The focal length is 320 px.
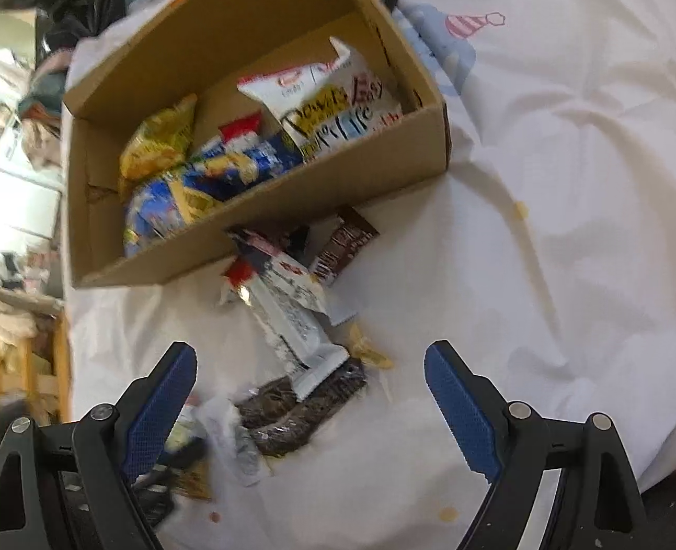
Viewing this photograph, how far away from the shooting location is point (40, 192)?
1729 millimetres

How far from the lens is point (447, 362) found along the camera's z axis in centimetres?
9.4

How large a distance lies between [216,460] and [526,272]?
245 mm

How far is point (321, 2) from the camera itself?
196 millimetres

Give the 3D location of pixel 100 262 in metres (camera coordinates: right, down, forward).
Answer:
(-0.202, -0.008, 0.220)

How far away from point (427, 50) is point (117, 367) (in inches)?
17.02

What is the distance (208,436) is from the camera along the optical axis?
215 mm

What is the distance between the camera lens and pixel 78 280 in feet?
0.643

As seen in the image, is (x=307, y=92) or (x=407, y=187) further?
(x=407, y=187)

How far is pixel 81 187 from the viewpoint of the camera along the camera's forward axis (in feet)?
0.701

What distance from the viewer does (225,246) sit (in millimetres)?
210

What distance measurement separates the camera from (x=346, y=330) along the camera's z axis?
0.619 ft

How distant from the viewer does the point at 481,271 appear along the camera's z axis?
0.165 meters

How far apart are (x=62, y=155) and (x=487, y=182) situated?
0.623 meters

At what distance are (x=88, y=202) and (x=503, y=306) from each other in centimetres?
32.7

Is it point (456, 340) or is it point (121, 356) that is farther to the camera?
point (121, 356)

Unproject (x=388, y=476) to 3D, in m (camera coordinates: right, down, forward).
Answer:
(0.031, 0.116, 0.158)

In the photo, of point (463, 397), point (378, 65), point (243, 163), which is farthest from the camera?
point (378, 65)

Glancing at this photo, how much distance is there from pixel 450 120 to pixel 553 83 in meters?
0.084

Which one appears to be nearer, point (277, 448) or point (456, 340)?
point (456, 340)

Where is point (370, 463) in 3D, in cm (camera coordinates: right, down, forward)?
(2.1, 11.0, 16.5)

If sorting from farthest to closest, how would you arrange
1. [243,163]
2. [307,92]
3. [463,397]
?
[243,163], [307,92], [463,397]

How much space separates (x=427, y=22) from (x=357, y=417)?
0.302 m
